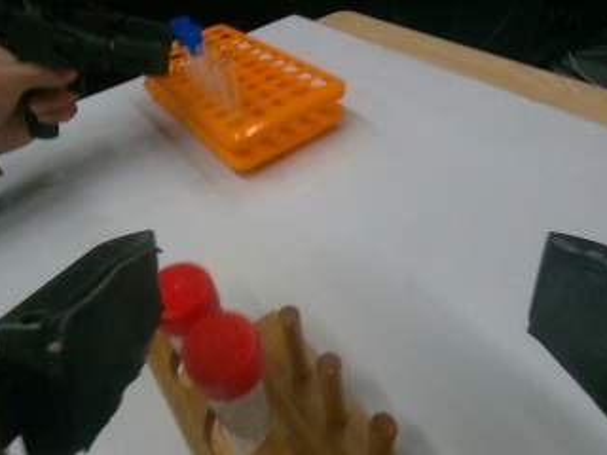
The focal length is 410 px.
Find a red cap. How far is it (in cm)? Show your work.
Pixel: (220, 355)
Edges: (222, 313), (222, 399)
Span in the image = 399 − 313 = 86 px
Actual span ≈ 2.1 cm
Depth = focal length × actual span ÷ span in the image = 410 × 2.1 ÷ 86 = 10.0 cm
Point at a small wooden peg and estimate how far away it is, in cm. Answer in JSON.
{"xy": [287, 313], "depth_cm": 17.8}
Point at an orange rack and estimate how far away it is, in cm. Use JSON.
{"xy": [287, 109], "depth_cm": 34.9}
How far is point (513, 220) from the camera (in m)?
0.29
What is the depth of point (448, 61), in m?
0.51
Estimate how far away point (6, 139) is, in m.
0.35
